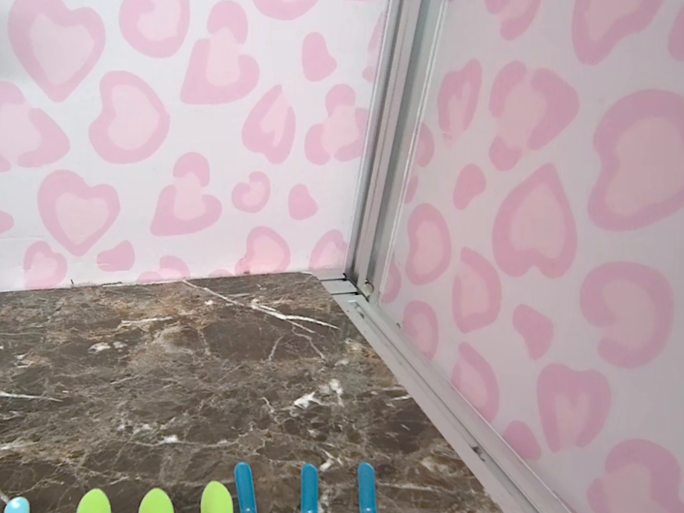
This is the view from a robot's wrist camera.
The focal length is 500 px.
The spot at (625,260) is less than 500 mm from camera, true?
yes
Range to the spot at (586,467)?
364 mm
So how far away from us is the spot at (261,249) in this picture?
530 mm
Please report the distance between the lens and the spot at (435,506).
279 mm
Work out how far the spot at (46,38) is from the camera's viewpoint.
383 mm
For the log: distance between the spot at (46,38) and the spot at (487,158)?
363 mm
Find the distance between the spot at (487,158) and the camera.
446 mm
